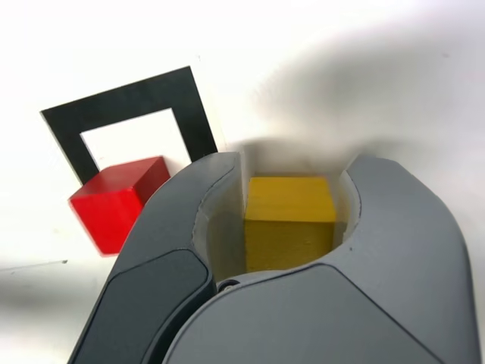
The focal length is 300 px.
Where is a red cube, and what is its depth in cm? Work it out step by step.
Position in the image: (108, 204)
Edges: (87, 230), (164, 163)
Span in the image = √((164 - 87)² + (230 - 163)²) = 102 px
Physical span ≈ 5.6 cm
Distance = focal length · physical span / span in the image = 300 · 5.6 / 102 = 16.5 cm
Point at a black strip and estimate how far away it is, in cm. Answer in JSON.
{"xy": [172, 90], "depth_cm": 16.2}
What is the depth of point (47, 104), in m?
0.17
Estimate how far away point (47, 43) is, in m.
0.16
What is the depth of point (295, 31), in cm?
14.2
